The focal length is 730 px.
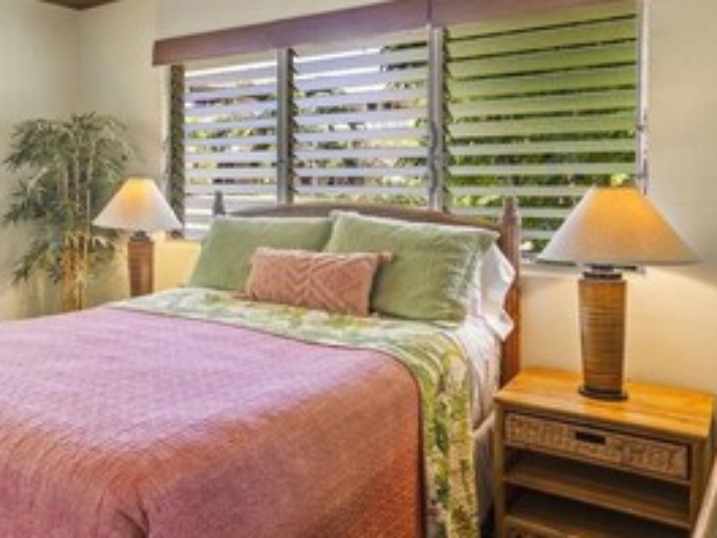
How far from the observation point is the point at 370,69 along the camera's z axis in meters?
3.61

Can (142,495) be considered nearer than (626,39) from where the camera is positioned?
Yes

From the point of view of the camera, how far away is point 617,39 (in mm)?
3073

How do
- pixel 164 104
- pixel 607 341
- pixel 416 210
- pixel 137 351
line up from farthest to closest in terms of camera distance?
pixel 164 104, pixel 416 210, pixel 607 341, pixel 137 351

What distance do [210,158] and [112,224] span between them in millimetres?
741

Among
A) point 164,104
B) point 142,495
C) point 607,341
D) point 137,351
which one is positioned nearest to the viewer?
point 142,495

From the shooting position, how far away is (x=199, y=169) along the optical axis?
4.25 meters

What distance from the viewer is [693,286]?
305cm

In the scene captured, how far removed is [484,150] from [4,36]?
9.59ft

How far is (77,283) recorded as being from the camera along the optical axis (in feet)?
13.9

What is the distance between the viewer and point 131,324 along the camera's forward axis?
2.70 meters

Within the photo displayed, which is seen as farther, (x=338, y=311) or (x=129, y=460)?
(x=338, y=311)

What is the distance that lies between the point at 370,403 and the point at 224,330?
75 centimetres

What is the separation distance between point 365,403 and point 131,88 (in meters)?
3.09

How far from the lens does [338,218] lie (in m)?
3.35

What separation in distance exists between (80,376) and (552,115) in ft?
7.26

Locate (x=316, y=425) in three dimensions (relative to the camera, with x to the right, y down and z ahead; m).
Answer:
(-0.13, 0.38, 1.90)

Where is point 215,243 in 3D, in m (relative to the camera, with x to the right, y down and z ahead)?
(-0.72, -0.13, 3.54)

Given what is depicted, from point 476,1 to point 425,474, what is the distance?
2021 millimetres

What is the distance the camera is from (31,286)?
4.38 meters

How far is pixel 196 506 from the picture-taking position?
1486mm

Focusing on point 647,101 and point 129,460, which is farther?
point 647,101

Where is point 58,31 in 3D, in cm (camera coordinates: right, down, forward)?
(-200, -157, 440)
